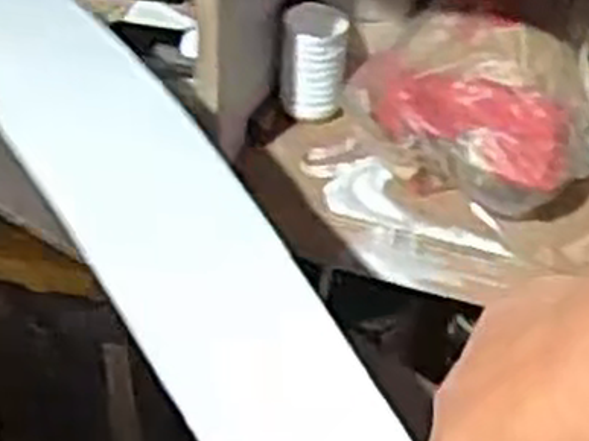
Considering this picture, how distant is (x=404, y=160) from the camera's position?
105.6 centimetres

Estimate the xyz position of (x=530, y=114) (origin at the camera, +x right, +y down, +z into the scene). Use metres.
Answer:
(0.205, -0.091, 1.011)

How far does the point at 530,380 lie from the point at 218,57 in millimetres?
722

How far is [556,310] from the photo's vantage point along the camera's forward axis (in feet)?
1.409

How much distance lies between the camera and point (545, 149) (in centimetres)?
101.0

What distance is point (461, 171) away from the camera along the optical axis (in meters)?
1.021

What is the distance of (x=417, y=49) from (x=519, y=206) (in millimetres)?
172

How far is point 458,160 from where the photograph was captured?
1.017 meters

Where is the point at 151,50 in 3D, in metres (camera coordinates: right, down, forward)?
(-0.130, -0.158, 1.112)

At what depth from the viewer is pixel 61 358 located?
47.99 inches

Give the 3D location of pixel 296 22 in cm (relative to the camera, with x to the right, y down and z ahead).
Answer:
(0.2, -18.3, 108.8)

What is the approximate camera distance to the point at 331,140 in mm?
1105

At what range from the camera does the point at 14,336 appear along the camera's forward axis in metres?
1.207

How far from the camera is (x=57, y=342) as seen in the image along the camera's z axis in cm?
121.9
